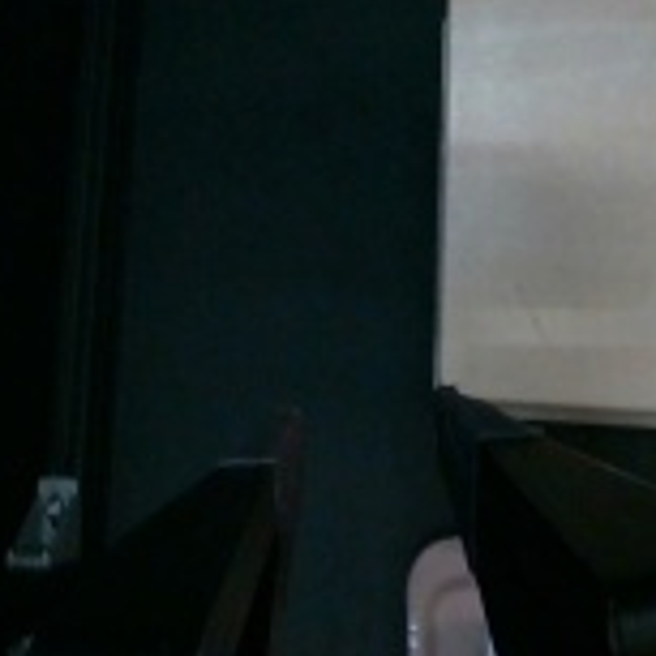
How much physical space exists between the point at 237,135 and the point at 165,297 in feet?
0.235

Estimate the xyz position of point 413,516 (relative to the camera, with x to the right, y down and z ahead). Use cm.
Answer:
(4.0, 6.7, 31.6)

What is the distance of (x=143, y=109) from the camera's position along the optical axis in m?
0.350

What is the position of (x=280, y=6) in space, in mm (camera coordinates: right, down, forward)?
(-24, -124, 345)

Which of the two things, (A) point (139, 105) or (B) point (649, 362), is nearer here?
(B) point (649, 362)

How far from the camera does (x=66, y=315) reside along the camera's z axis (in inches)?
13.19

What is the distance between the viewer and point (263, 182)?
339 mm

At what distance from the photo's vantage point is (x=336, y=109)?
1.106 feet

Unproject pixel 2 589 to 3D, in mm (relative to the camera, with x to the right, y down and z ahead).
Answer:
(-141, 85, 296)

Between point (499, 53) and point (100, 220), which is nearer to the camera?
point (499, 53)

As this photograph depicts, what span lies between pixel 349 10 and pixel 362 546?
7.87 inches

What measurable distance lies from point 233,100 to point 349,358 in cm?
11.5

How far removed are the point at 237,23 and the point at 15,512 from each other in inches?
8.15

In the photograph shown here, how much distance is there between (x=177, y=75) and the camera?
0.349 meters

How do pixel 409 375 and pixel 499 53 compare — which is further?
pixel 409 375

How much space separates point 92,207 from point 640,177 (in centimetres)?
25.3

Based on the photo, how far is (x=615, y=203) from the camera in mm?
215

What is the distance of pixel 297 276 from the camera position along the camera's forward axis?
333 mm

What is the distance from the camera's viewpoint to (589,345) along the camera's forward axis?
0.696 ft

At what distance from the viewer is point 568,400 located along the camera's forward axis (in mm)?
212

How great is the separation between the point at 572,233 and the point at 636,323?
0.030m
